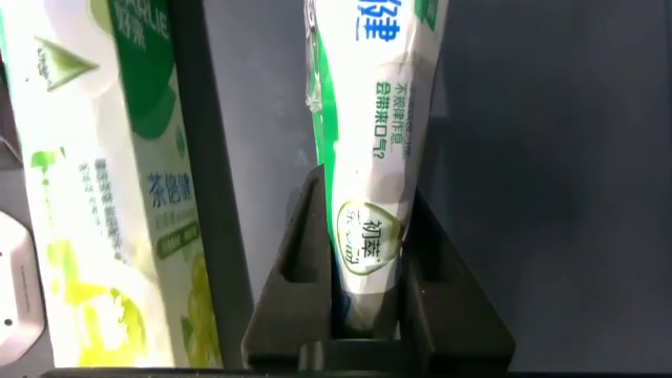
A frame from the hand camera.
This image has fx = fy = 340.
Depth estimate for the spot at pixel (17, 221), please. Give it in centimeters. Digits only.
31.2

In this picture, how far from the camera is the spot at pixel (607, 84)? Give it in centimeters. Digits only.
16.0

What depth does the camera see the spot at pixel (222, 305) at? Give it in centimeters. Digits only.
15.6

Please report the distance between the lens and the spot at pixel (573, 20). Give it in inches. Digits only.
6.0

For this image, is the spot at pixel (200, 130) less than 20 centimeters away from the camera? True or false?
True.

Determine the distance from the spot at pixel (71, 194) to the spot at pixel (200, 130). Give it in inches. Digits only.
2.4

